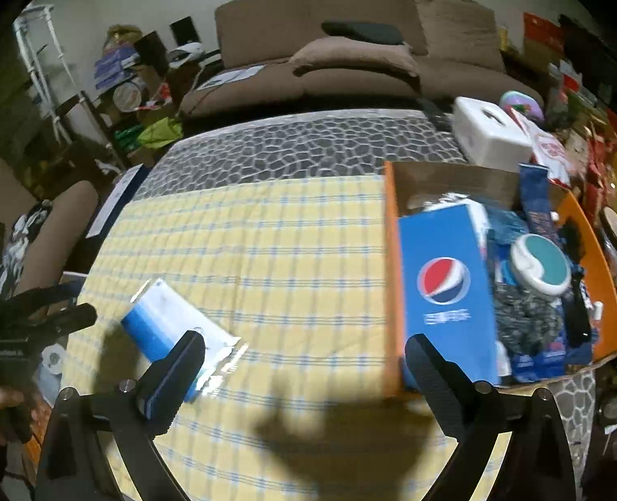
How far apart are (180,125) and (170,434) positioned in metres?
1.449

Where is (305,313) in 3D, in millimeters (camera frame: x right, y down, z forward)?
(-4, 69, 272)

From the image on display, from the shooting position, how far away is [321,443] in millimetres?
187

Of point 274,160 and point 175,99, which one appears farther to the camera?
point 175,99

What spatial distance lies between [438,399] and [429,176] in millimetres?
268

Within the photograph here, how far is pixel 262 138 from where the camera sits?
52.2cm

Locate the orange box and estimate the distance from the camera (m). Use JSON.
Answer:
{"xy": [393, 276], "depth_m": 0.190}

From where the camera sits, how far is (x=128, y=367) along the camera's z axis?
25.1 cm

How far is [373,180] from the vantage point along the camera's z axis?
0.380m

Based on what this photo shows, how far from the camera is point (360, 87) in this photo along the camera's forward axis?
2.740 ft

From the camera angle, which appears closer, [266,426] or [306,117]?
[266,426]

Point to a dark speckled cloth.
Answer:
(523, 316)

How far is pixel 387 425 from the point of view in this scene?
7.38 inches

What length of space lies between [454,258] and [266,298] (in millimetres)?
209

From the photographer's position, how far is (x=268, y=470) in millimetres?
173

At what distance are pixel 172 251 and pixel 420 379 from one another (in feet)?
1.268

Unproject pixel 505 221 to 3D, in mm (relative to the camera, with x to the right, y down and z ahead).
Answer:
(225, -36, 221)

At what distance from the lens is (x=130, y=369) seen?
0.816ft

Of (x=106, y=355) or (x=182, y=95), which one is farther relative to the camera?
(x=182, y=95)
